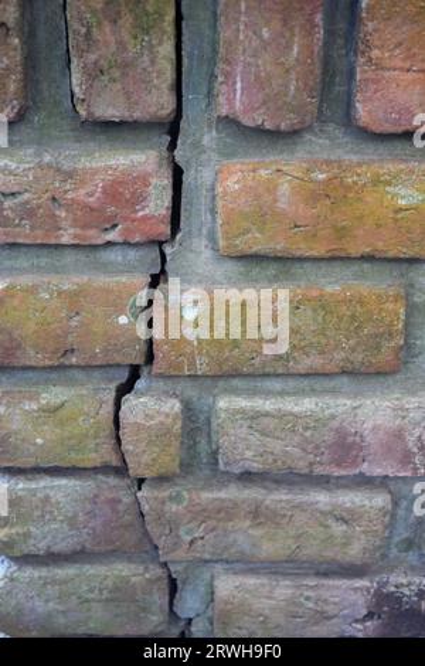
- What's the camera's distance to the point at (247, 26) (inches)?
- The camera is 35.7 in from the point at (247, 26).
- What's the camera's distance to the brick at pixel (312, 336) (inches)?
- The camera is 38.8 in from the brick at pixel (312, 336).
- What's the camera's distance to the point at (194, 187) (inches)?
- The camera is 38.1 in from the point at (194, 187).
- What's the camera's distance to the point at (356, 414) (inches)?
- The camera is 39.6 in from the point at (356, 414).
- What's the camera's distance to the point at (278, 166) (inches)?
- The camera is 37.1 in from the point at (278, 166).
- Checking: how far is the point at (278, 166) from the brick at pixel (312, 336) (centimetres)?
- 14.8 cm
